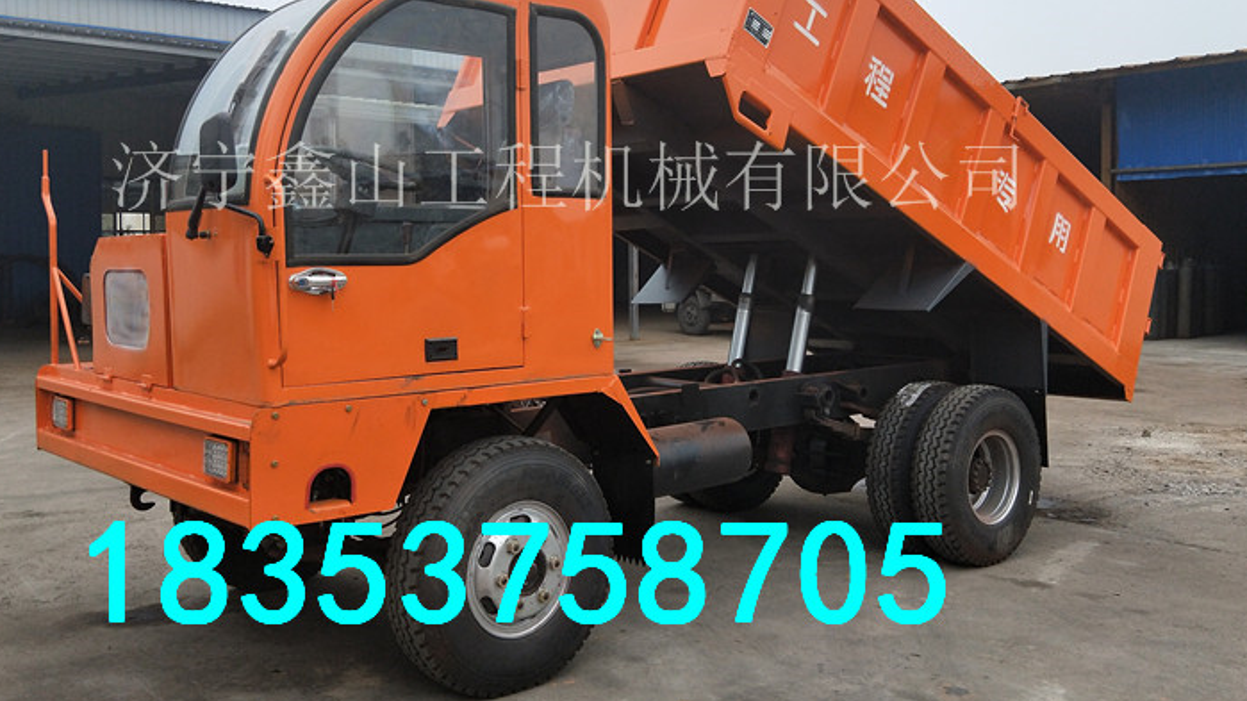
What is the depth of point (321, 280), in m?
2.832
